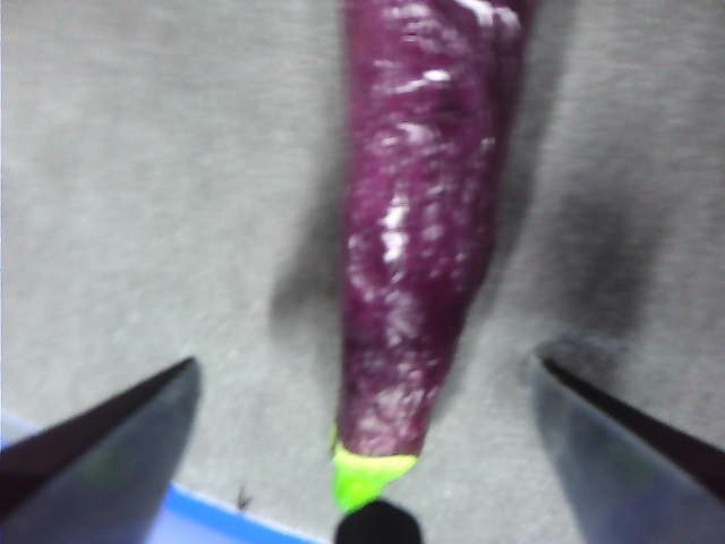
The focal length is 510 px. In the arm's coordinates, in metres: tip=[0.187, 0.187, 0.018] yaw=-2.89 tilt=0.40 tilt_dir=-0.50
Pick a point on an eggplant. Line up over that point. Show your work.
Eggplant: at (434, 65)
Where the gripper would land: (371, 369)
Gap right in the picture ≈ 0.020 m
Gap up in the picture ≈ 0.066 m
Picture right, in the arm's axes = (cos(yaw), sin(yaw)) = (cos(-2.89), sin(-2.89)) = (-0.969, -0.249)
Picture up, in the arm's axes = (-sin(yaw), cos(yaw)) = (0.249, -0.969)
Move = gap right · picture right + gap up · picture up = 0.020 · (-0.969, -0.249) + 0.066 · (0.249, -0.969) = (-0.003, -0.069) m
New position = tip + move = (0.187, 0.187) + (-0.003, -0.069) = (0.184, 0.118) m
Length of the move = √((-0.003)² + (-0.069)²) = 0.069 m
Already lined up (within 0.02 m)? 0.069 ≥ 0.02, so no
